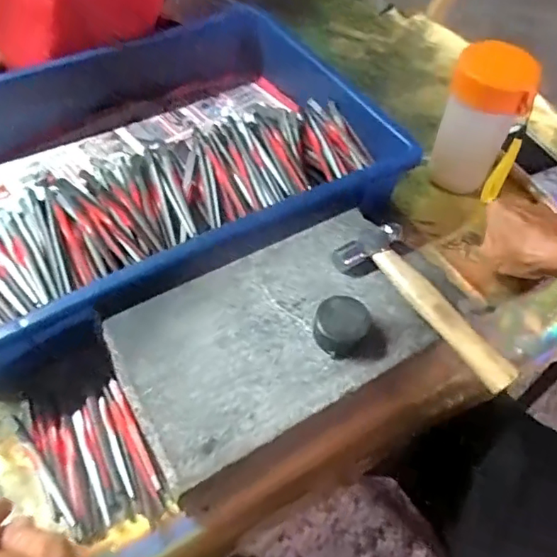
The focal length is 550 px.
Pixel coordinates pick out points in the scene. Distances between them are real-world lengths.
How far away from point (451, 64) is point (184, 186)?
1.353 ft

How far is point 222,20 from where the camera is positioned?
23.68 inches

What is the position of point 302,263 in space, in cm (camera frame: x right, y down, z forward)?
(1.8, -1.2, 42.7)

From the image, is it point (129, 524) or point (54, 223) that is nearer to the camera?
point (129, 524)

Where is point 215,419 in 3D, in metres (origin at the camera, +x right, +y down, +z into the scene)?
(-0.039, 0.088, 0.345)

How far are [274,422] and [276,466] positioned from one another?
3.60 inches

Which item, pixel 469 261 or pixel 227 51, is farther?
pixel 227 51

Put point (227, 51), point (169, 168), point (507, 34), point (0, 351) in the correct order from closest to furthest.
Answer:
point (0, 351)
point (169, 168)
point (227, 51)
point (507, 34)

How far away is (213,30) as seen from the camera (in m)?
0.609

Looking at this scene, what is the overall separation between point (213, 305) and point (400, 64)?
1.508 feet

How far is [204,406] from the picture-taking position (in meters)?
0.350

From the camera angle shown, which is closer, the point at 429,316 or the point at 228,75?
the point at 429,316

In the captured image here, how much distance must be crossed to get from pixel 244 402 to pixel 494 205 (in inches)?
10.84

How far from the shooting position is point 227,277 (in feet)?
1.360

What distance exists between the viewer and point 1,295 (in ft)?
1.309

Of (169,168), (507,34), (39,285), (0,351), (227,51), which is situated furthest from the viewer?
(507,34)

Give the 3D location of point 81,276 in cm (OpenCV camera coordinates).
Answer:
(-14.7, -0.2, 41.2)

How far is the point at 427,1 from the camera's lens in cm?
211.0

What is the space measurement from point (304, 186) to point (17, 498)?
322 millimetres

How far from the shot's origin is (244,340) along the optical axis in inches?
14.95

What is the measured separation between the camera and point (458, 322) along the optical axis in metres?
0.384

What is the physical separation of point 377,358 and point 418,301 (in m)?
0.053

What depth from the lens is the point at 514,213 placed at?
1.487ft
